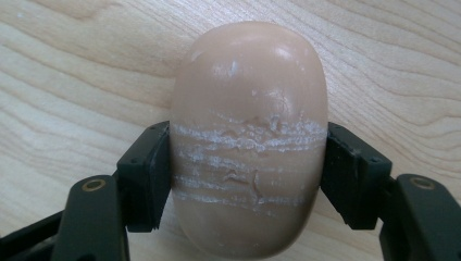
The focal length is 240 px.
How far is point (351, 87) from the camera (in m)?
0.103
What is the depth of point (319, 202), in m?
0.117
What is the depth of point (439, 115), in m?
0.105
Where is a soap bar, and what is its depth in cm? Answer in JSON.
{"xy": [248, 122], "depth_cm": 7.2}
